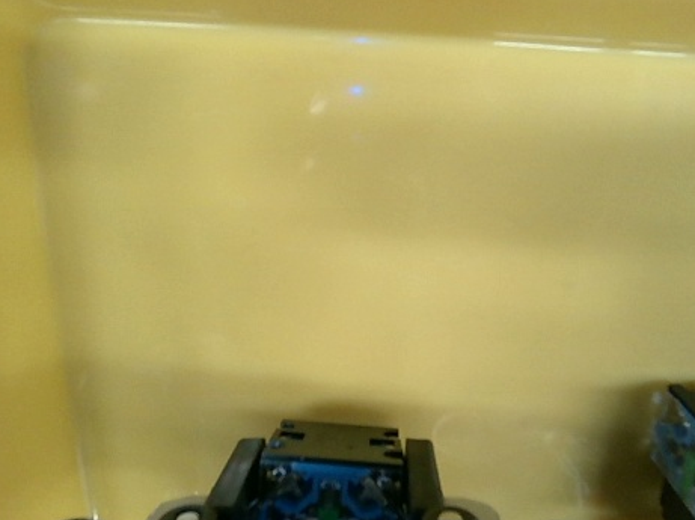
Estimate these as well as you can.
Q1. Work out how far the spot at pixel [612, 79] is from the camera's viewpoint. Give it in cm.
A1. 13.6 cm

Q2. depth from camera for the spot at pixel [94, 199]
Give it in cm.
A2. 15.2 cm

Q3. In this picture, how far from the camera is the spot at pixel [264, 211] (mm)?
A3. 151 mm

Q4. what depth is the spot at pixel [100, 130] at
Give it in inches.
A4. 5.7 in

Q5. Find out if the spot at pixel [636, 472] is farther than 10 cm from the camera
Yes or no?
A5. Yes

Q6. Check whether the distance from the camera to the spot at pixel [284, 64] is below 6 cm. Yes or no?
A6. No

